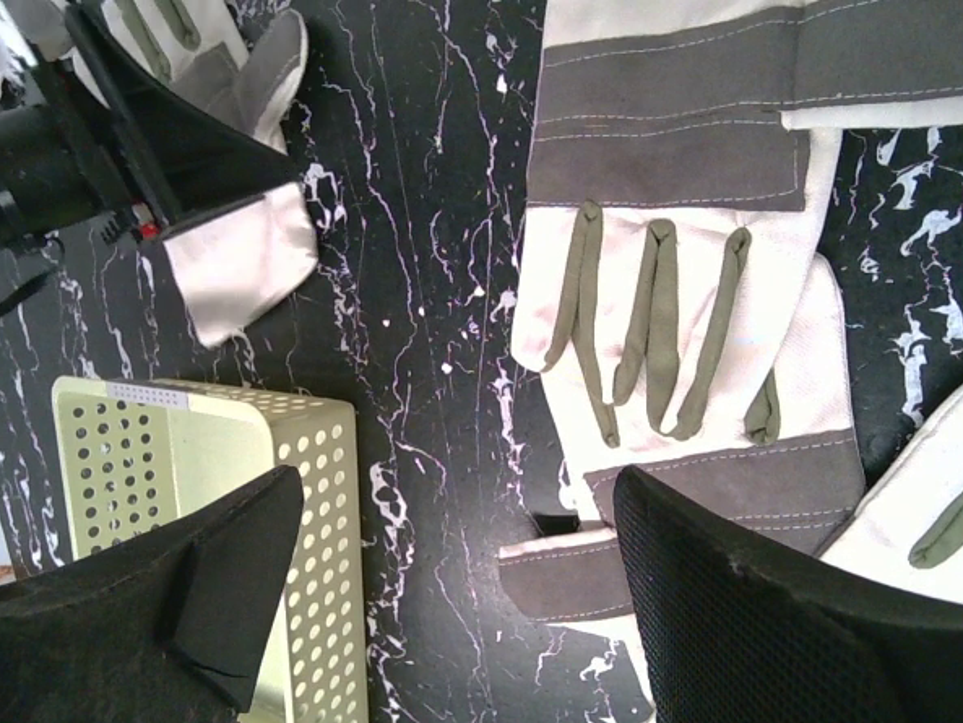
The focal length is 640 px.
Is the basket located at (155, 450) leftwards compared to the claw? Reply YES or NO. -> YES
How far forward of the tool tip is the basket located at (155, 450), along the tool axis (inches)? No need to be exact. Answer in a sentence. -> Along the gripper's pointing direction, the basket located at (155, 450) lies ahead of the fingertips by 8in.
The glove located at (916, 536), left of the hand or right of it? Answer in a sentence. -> Relative to the end effector, the glove located at (916, 536) falls on the right.
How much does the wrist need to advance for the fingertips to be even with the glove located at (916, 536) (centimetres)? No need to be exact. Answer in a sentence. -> Along where the gripper points, the separation between its tips and the glove located at (916, 536) is 4cm.
